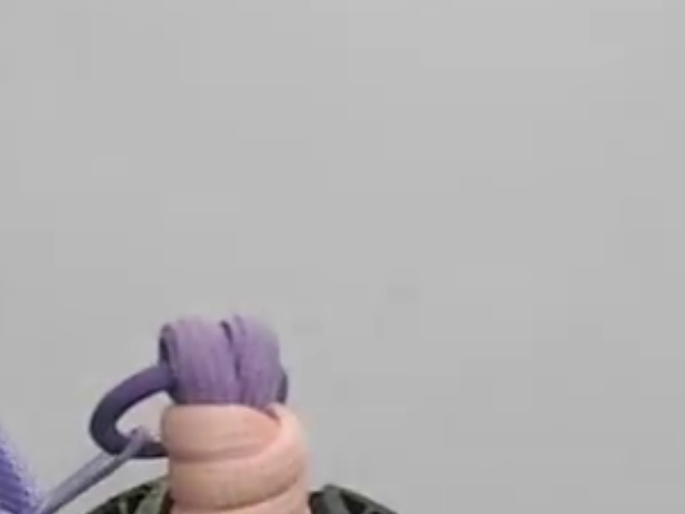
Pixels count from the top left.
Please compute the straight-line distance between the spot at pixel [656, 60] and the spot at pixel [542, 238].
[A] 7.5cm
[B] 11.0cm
A

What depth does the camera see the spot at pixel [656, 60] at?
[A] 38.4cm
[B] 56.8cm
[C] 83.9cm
A

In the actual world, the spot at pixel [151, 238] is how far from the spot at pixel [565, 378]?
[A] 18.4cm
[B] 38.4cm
A

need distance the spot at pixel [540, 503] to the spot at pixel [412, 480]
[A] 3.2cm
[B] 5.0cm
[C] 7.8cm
B

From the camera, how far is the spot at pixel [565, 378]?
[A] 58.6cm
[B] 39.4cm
B

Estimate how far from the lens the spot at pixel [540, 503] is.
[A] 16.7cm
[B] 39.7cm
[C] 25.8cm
B

